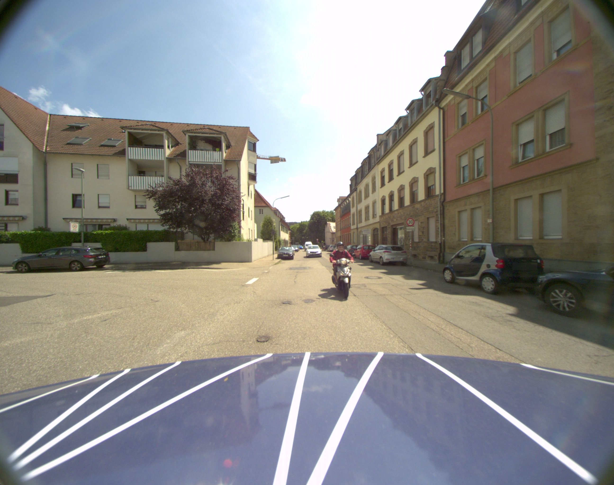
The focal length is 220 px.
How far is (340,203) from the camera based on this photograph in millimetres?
55522

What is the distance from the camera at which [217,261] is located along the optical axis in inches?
680

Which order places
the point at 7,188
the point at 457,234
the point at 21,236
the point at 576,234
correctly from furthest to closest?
the point at 7,188, the point at 21,236, the point at 457,234, the point at 576,234

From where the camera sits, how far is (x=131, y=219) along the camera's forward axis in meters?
19.7

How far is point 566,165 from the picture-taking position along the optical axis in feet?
25.8

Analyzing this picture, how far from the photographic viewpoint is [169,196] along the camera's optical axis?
608 inches

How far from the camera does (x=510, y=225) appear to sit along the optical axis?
988 cm

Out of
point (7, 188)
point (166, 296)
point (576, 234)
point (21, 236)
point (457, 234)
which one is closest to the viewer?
point (166, 296)

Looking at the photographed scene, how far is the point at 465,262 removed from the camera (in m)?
7.32

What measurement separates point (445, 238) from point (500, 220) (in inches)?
161

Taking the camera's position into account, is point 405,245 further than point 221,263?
Yes

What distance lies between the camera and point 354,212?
39.1 meters

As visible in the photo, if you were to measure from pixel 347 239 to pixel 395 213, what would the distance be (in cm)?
2444

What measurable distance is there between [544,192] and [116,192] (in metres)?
29.0

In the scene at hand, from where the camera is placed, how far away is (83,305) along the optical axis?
6.13 meters

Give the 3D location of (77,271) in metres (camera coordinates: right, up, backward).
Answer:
(-13.51, -1.57, -12.63)

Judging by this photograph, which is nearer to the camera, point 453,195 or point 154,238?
point 453,195

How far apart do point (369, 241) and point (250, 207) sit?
17654mm

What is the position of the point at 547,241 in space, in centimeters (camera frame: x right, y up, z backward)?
(956, 14, -861)

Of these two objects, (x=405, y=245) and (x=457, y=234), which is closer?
(x=457, y=234)

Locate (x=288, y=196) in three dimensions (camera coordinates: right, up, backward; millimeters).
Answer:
(-2985, 7232, -32227)

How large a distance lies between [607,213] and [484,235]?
465 cm

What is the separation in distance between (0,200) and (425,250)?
34.3 m
